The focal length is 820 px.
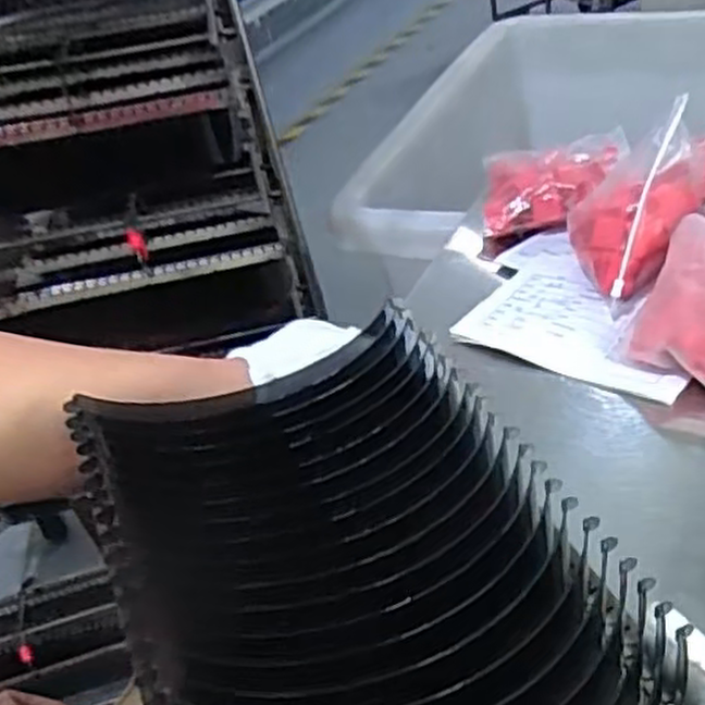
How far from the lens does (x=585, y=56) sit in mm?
1607

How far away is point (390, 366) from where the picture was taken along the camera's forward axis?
384 mm

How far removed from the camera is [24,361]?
44.7 centimetres

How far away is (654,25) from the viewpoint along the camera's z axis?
1.506 m

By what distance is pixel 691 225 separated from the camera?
1.874 feet

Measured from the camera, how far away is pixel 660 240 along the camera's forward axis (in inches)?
23.01

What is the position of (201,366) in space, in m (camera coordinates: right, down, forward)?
(-0.073, 0.013, 0.465)

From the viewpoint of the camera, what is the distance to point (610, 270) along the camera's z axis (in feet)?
1.923

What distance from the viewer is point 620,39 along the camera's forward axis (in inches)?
61.15

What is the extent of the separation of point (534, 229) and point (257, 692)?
514 mm

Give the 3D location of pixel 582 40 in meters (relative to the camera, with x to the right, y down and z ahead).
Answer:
(0.438, -0.549, 1.590)

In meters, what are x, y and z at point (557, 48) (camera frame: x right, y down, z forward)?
(0.400, -0.543, 1.621)

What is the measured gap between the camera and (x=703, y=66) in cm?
151.7

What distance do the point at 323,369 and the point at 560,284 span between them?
0.987 feet
